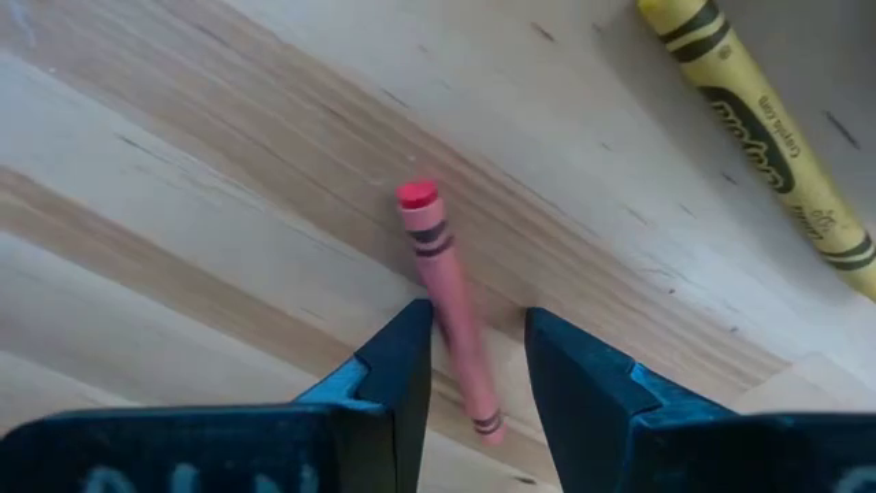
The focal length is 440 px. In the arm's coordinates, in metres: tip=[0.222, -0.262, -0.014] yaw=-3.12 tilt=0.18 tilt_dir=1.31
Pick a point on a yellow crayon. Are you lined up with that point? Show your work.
Yellow crayon: at (760, 125)
Where the gripper would land: (489, 322)
Gap right in the picture ≈ 0.040 m
Gap up in the picture ≈ 0.053 m
Picture right, in the arm's axes = (cos(yaw), sin(yaw)) = (cos(-3.12), sin(-3.12)) = (-1.000, -0.022)
Picture up, in the arm's axes = (-sin(yaw), cos(yaw)) = (0.022, -1.000)
Move = gap right × picture right + gap up × picture up = 0.040 × (-1.000, -0.022) + 0.053 × (0.022, -1.000) = (-0.039, -0.054) m
Target = tip + move = (0.222, -0.262) + (-0.039, -0.054) = (0.183, -0.316) m
Distance to move = √((-0.039)² + (-0.054)²) = 0.067 m
Lined up (within 0.02 m)? 0.067 ≥ 0.02, so no
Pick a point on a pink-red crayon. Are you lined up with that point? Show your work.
Pink-red crayon: at (445, 293)
Where the gripper would land: (489, 322)
Gap right in the picture ≈ -0.011 m
Gap up in the picture ≈ 0.017 m
Picture right, in the arm's axes = (cos(yaw), sin(yaw)) = (cos(-3.12), sin(-3.12)) = (-1.000, -0.022)
Picture up, in the arm's axes = (-sin(yaw), cos(yaw)) = (0.022, -1.000)
Move = gap right × picture right + gap up × picture up = -0.011 × (-1.000, -0.022) + 0.017 × (0.022, -1.000) = (0.011, -0.017) m
Target = tip + move = (0.222, -0.262) + (0.011, -0.017) = (0.233, -0.279) m
Distance to move = √(0.011² + (-0.017)²) = 0.02025 m
Lined up (within 0.02 m)? 0.02025 ≥ 0.02, so no
